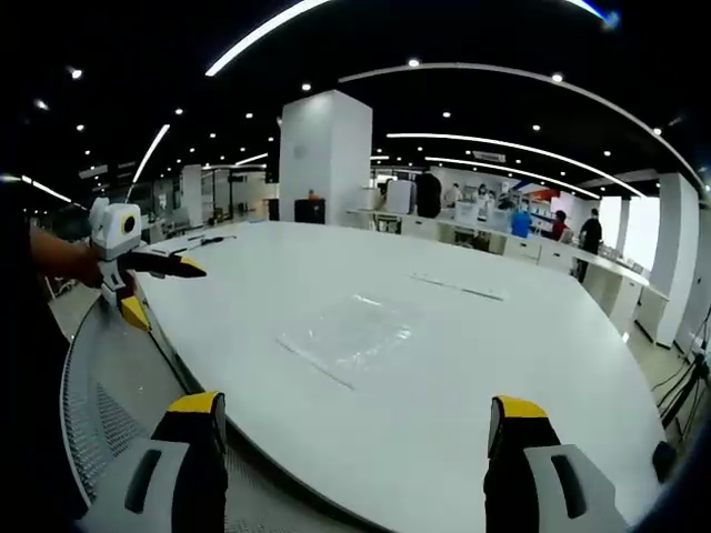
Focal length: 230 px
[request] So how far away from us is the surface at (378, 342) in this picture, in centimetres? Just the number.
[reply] 37.5
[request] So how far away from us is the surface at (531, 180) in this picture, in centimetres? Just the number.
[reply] 477.0
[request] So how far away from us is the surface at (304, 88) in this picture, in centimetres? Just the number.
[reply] 229.7
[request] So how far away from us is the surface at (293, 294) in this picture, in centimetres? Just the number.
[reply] 52.8
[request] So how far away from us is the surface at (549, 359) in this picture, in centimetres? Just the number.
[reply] 30.6
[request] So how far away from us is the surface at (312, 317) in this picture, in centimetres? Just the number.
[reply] 44.0
